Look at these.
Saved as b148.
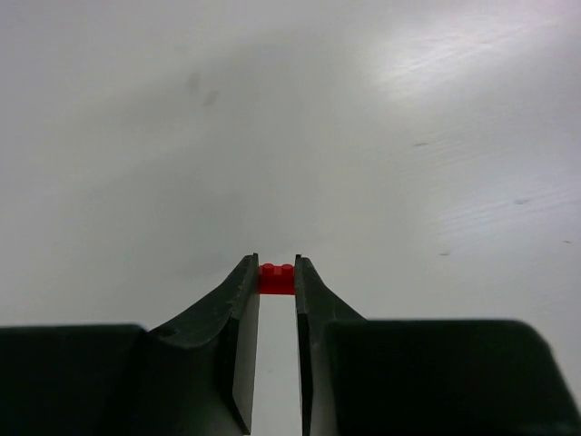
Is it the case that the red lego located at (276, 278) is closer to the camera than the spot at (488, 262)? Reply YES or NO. YES.
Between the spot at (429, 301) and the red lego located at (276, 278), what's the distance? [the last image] 21.1 cm.
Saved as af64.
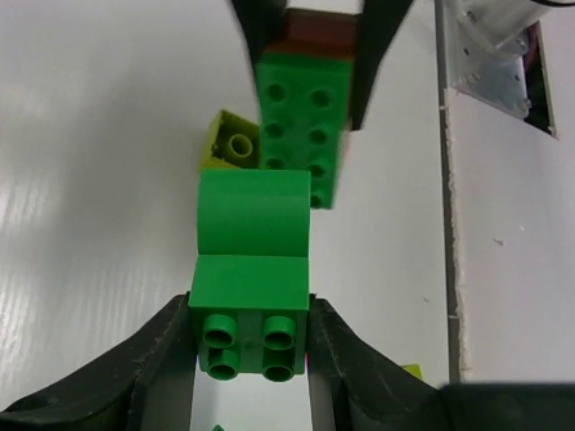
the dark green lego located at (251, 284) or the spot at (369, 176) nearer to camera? The dark green lego located at (251, 284).
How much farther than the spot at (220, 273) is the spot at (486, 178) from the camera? 25.3 cm.
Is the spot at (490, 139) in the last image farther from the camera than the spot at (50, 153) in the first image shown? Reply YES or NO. YES.
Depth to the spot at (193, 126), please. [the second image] 28.4 cm.
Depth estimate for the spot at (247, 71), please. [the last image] 31.7 cm.
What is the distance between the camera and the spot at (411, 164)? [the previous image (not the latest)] 26.4 cm.
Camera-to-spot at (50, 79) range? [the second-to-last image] 27.1 cm.
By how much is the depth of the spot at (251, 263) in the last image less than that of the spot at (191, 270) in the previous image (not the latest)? 18.3 cm.
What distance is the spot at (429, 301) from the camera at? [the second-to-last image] 30.6 cm.
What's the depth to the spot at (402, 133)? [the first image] 25.7 cm.
